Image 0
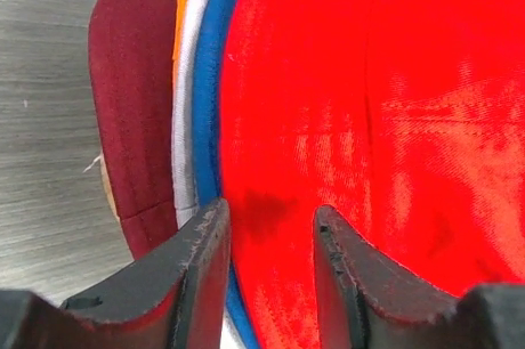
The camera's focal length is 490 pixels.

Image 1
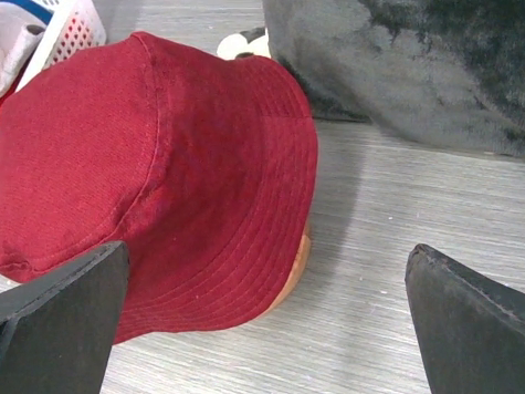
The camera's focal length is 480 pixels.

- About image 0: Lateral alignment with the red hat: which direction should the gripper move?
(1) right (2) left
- (1)
